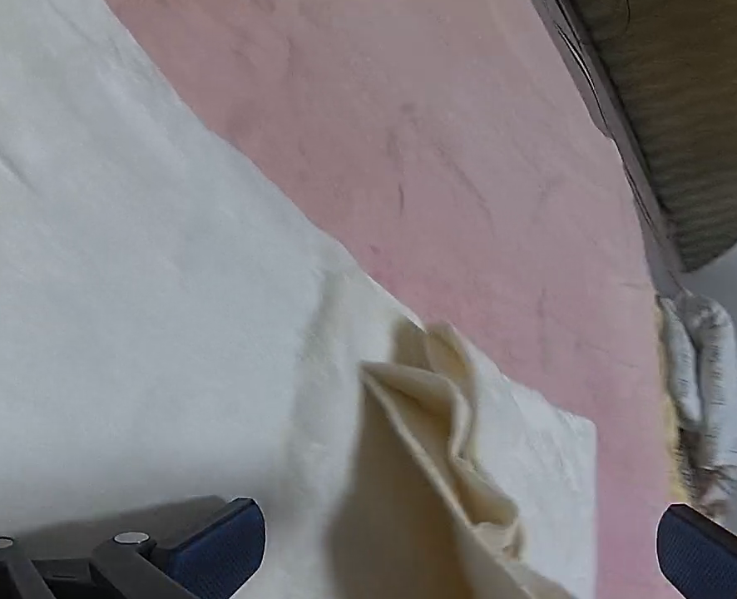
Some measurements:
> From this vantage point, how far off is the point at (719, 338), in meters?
1.033 meters
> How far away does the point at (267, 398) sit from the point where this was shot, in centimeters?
18.1 centimeters
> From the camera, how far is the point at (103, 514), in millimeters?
127 millimeters
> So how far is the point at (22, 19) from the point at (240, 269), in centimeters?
9.5 centimeters
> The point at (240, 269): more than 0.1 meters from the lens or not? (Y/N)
Y
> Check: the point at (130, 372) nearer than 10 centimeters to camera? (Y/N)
N
